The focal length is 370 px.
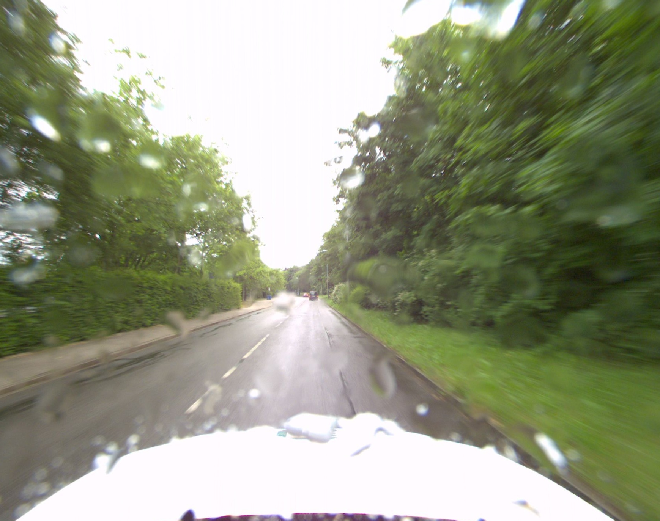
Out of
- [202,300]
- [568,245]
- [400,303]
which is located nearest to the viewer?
[568,245]

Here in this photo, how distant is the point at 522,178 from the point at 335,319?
50.3 ft

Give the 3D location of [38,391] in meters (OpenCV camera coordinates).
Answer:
(-4.96, 2.19, 5.72)

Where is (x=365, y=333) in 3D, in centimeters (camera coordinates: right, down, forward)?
(124, 269, 1353)

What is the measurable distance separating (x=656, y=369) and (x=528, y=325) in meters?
2.59

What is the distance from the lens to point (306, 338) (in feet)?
39.2

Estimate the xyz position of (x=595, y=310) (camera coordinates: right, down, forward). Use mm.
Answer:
(3857, 746, 5697)

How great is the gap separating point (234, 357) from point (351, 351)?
297 centimetres

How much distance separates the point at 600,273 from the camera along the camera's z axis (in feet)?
20.1

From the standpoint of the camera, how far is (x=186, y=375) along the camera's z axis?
6.68m

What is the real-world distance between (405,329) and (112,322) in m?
10.3

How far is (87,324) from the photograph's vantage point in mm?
11235

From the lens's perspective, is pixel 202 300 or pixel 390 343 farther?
pixel 202 300

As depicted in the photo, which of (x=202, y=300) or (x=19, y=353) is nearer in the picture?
(x=19, y=353)

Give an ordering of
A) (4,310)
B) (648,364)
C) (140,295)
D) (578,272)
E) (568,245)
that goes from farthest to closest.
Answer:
1. (140,295)
2. (4,310)
3. (578,272)
4. (568,245)
5. (648,364)

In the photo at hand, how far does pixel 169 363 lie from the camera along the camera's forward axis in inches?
305

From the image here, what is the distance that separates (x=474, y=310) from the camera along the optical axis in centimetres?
798

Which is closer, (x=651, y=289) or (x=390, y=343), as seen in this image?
(x=651, y=289)

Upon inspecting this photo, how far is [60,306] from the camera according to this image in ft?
33.1

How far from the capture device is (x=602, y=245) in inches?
247

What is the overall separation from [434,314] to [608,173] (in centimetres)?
657

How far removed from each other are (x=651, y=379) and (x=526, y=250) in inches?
109

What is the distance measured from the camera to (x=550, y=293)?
709cm
